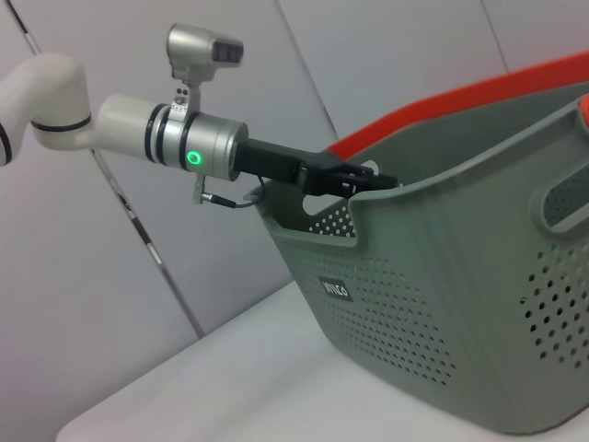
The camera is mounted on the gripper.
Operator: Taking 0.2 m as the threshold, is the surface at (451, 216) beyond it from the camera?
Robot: yes
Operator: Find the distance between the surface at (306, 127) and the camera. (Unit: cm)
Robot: ~92 cm
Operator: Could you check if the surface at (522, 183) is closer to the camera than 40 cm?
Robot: yes
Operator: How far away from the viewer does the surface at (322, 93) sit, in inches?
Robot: ~36 in
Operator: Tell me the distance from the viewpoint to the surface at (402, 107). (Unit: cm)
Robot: ~69 cm
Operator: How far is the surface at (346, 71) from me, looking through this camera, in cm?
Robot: ~83 cm
